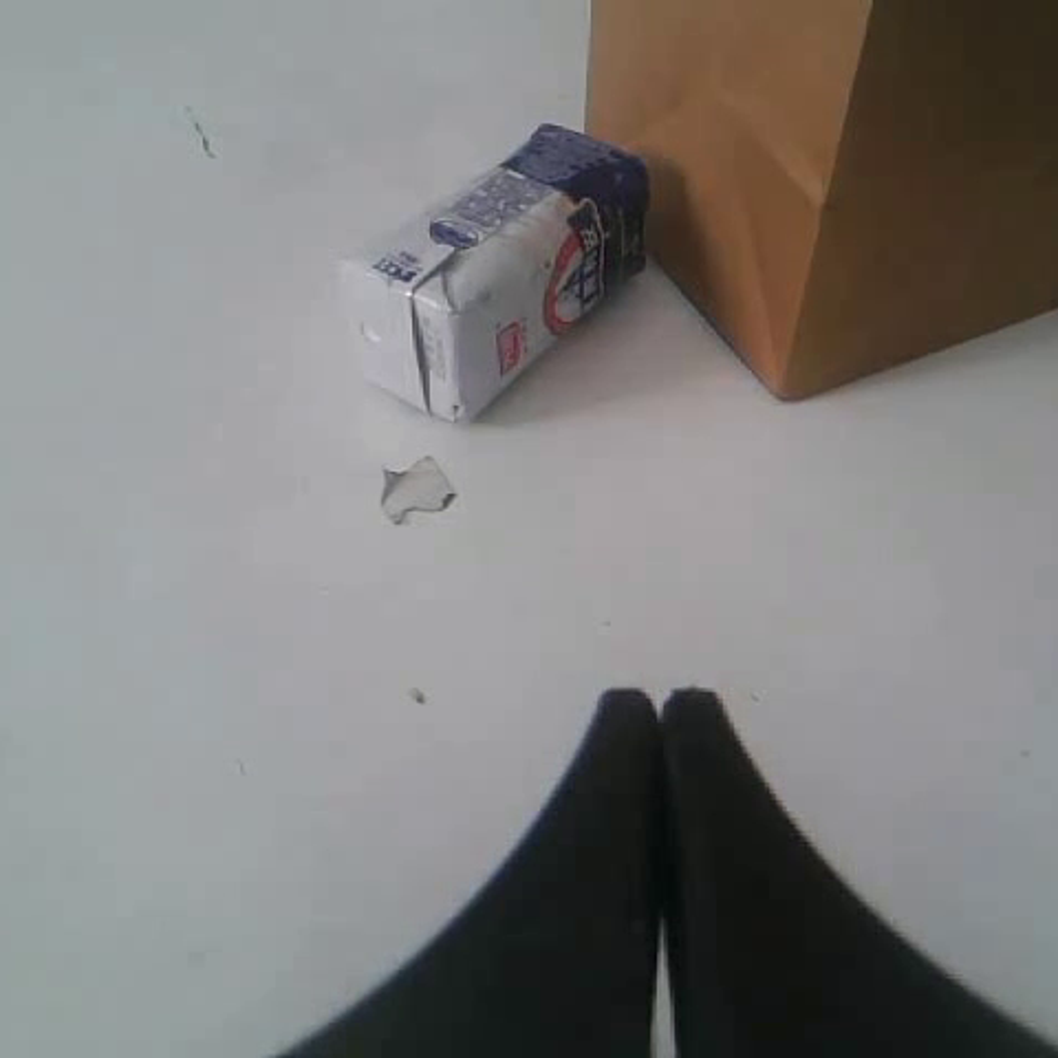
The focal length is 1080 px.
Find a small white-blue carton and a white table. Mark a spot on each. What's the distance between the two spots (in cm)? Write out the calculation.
Small white-blue carton: pixel (492, 300), depth: about 30.6 cm
White table: pixel (1001, 706), depth: about 27.2 cm
Difference across the image: about 17.0 cm
Depth difference = 30.6 - 27.2 = 3.4 cm
Straight-line distance = sqrt(difference across the image^2 + depth difference^2) = sqrt(17.0^2 + 3.4^2) = 17.3 cm
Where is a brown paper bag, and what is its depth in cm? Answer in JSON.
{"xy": [977, 153], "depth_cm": 30.4}
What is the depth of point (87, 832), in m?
0.232
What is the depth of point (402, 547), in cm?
29.4
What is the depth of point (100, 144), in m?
0.429
